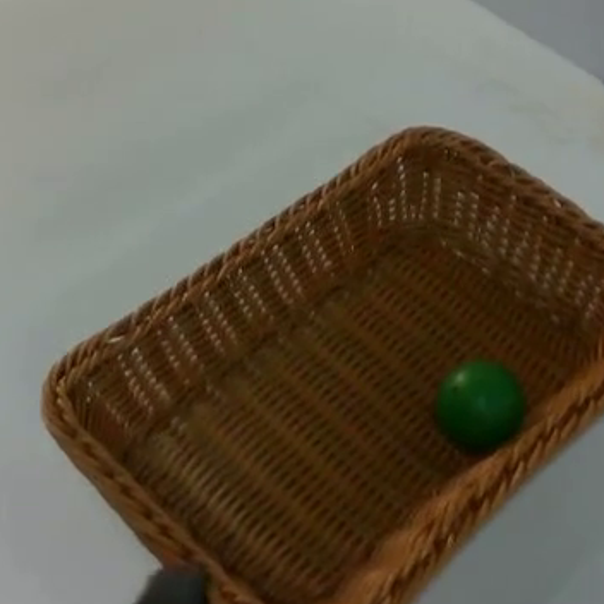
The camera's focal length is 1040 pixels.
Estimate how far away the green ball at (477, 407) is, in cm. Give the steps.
True size: about 4.5 cm
Edges: (448, 437), (512, 373)
Size in pixels = sqrt((512 - 448)^2 + (437 - 373)^2) = 91 px
Distance from the camera = focal length * true size / size in pixels = 1040 * 4.5 / 91 = 51.4 cm
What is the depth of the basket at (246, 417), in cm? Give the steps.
True size: about 18.9 cm
Edges: (243, 241), (500, 506)
Size in pixels = sqrt((500 - 243)^2 + (506 - 241)^2) = 369 px
Distance from the camera = focal length * true size / size in pixels = 1040 * 18.9 / 369 = 53.3 cm
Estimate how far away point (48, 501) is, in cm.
52.7
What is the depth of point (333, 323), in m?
0.59
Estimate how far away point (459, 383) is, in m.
0.52
